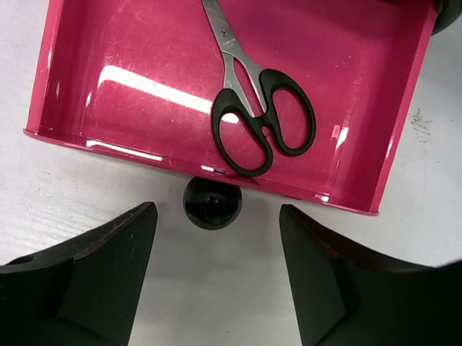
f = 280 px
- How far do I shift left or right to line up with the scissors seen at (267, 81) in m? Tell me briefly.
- Roughly 0.027 meters right for the scissors seen at (267, 81).
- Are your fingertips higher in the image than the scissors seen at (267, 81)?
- No.
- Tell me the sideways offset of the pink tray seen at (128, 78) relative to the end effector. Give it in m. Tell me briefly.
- It's 0.049 meters left.
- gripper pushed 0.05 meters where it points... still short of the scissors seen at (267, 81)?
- Yes.
